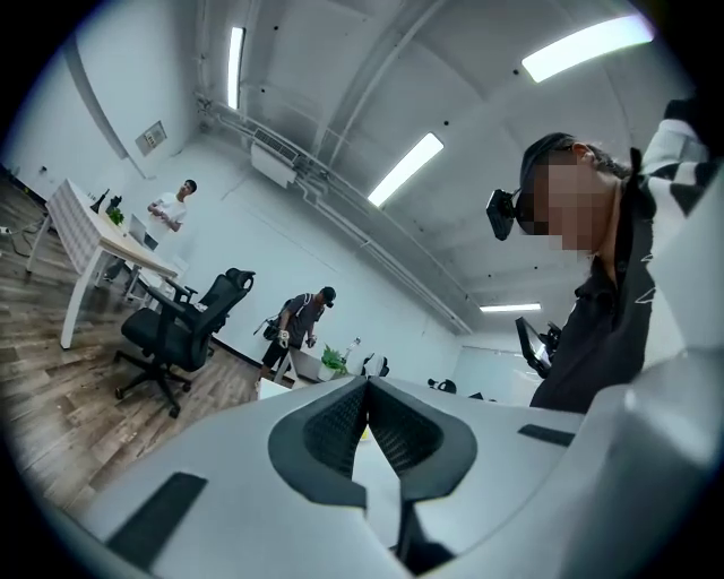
farther from viewpoint the spot at (354, 357) vs the spot at (424, 181) = spot at (354, 357)
which farther the spot at (401, 139) vs the spot at (371, 267) = spot at (371, 267)
the spot at (427, 244) depth from viewpoint (meters) = 3.72
which nearer the spot at (232, 344) vs the spot at (449, 313) = spot at (232, 344)
distance between the spot at (449, 313) and the spot at (401, 139) (meters) = 3.65
real distance the spot at (371, 267) to the spot at (424, 181) (meters) = 1.93
real distance the spot at (427, 244) to the spot at (354, 357) (meters) = 2.92
